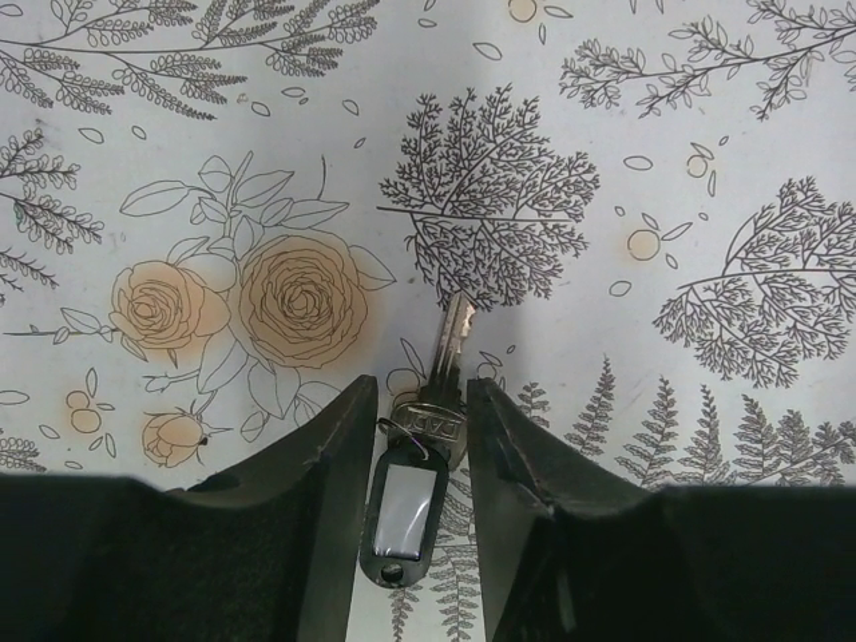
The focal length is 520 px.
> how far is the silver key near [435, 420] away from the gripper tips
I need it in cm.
The gap is 1.0 cm.
